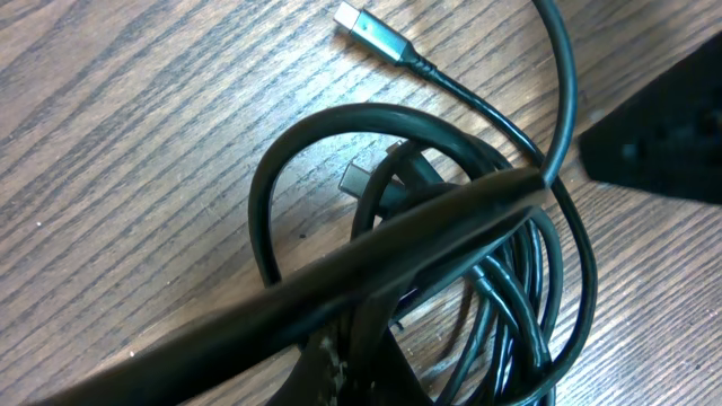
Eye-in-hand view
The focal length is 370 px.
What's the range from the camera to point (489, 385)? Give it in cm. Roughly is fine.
13 centimeters
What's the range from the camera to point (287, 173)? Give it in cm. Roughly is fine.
14 centimeters
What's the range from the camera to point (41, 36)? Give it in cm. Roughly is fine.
13 centimeters
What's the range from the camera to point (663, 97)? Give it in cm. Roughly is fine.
9 centimeters
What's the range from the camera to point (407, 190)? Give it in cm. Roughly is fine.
11 centimeters
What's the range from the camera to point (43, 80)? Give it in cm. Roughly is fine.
13 centimeters
